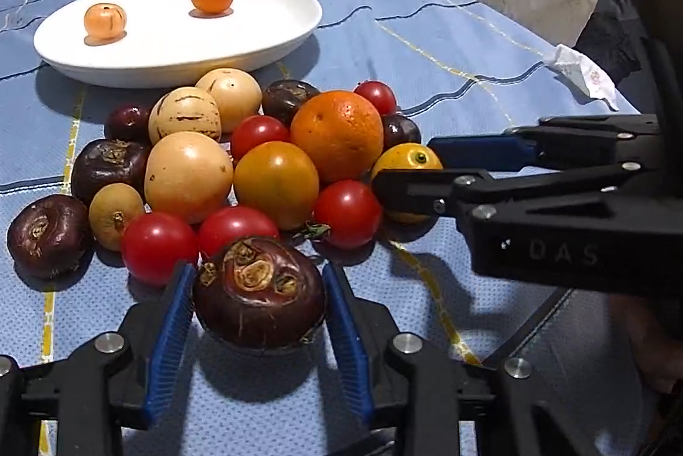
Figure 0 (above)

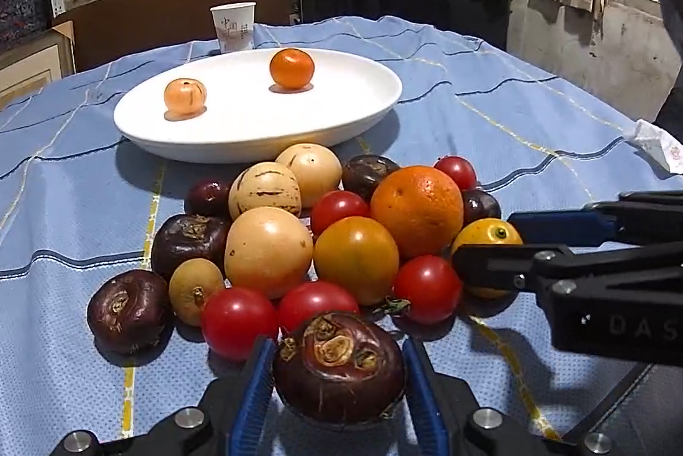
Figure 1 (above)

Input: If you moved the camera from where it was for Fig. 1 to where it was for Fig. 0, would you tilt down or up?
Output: down
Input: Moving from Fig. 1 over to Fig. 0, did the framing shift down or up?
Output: down
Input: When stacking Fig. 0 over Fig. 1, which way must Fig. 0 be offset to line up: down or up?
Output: down
